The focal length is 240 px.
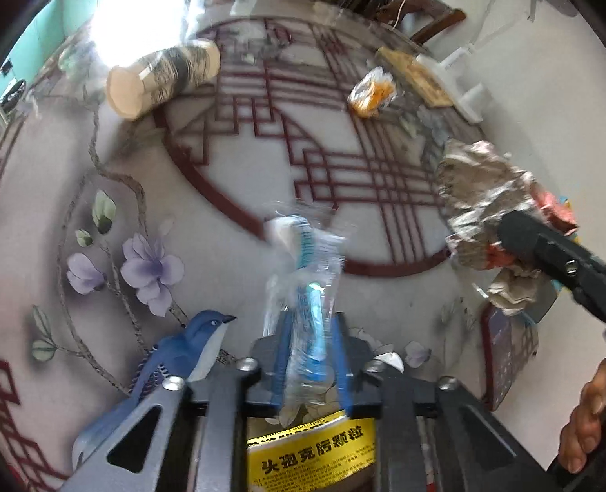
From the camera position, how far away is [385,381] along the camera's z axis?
67mm

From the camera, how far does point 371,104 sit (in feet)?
0.685

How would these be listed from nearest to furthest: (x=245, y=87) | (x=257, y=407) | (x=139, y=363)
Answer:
(x=257, y=407), (x=139, y=363), (x=245, y=87)

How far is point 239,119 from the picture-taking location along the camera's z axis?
178 millimetres

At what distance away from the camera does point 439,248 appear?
22.7 cm

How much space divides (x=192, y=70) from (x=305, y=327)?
213 millimetres

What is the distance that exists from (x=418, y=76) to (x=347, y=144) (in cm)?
32.2

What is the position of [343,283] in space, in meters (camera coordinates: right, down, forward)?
(0.029, 0.028, 0.174)

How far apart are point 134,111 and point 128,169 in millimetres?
51

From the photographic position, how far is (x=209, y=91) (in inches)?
6.90

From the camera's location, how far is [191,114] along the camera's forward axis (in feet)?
0.537

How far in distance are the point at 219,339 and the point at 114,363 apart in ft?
0.248

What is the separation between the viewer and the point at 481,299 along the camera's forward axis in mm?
243

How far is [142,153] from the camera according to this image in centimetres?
14.1

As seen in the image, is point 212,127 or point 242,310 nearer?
point 242,310

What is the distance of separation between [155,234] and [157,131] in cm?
8.7

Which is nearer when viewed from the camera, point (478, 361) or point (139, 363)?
point (139, 363)

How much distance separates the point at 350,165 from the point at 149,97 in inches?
7.11

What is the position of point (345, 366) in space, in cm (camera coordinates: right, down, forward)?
(1.5, 4.3, 7.8)

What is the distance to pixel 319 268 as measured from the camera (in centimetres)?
14.6

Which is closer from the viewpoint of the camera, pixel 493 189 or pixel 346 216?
pixel 493 189

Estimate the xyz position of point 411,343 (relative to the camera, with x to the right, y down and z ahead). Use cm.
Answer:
(9.5, 8.4, 18.4)

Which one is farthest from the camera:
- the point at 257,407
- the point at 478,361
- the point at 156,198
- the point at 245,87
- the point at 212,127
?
the point at 478,361
